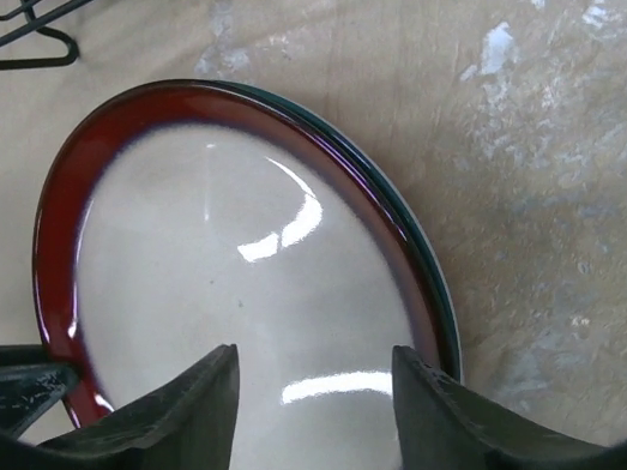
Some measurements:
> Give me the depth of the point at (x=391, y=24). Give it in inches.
7.1
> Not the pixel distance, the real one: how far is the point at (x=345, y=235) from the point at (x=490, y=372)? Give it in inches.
3.1
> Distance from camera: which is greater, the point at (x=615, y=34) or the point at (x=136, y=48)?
point at (x=136, y=48)
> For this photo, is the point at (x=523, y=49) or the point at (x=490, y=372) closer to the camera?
point at (x=523, y=49)
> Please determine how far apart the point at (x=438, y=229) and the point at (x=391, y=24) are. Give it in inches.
3.0
